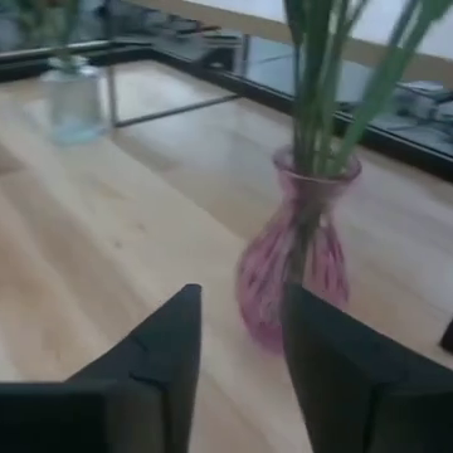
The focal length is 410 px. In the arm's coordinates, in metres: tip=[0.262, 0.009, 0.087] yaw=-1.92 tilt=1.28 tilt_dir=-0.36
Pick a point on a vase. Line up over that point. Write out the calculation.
Vase: pixel (311, 194)
Going straight down, the gripper lands: below the image
Error right in the image ≈ 0.037 m
Error up in the image ≈ 0.073 m
Image right, in the arm's axes = (cos(yaw), sin(yaw)) = (cos(-1.92), sin(-1.92)) = (-0.342, -0.940)
Image up, in the arm's axes = (-sin(yaw), cos(yaw)) = (0.940, -0.342)
Move = error right · image right + error up · image up = 0.037 · (-0.342, -0.940) + 0.073 · (0.940, -0.342) = (0.056, -0.060) m
New position = tip + move = (0.262, 0.009) + (0.056, -0.060) = (0.318, -0.051) m
Length of the move = √(0.056² + (-0.060)²) = 0.082 m
Lined up before the move (within 0.02 m)? 0.082 ≥ 0.02, so no
